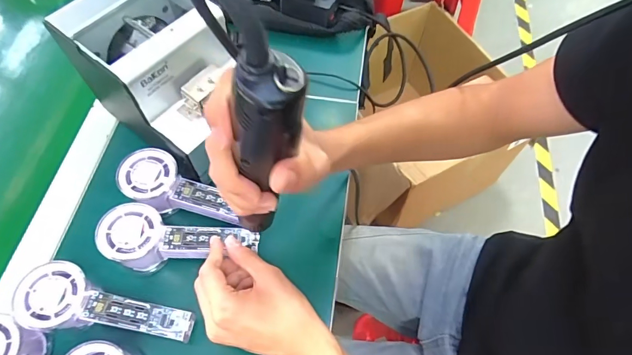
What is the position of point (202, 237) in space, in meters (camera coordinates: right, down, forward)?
(-0.113, 0.060, 0.392)

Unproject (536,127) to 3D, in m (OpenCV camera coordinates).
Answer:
(0.209, -0.047, 0.372)

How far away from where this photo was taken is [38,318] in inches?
13.14

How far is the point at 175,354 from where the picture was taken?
37.7 cm

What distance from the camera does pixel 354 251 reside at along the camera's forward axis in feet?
2.001

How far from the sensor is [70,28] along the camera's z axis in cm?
37.5

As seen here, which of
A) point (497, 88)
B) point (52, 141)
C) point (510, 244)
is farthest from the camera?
point (510, 244)

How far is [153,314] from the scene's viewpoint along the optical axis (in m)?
0.359

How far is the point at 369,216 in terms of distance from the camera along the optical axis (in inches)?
39.93

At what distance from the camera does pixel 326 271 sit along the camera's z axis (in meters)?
0.451

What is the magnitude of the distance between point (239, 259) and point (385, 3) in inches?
51.16

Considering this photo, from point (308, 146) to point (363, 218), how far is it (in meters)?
0.775

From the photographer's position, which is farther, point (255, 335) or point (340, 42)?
point (340, 42)

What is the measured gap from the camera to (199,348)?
385 millimetres

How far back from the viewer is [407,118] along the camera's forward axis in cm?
37.2

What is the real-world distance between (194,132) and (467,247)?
40.3 centimetres

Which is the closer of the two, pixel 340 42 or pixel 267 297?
pixel 267 297

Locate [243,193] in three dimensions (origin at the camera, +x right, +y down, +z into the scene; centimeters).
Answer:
(-4.7, 1.0, 25.3)

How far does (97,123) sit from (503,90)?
0.472 meters

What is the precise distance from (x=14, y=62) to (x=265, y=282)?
48.3 cm

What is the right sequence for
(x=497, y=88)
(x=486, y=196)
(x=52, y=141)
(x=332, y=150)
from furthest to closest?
(x=486, y=196)
(x=52, y=141)
(x=497, y=88)
(x=332, y=150)

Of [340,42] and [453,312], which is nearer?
[453,312]

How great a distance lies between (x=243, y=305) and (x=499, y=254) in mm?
380
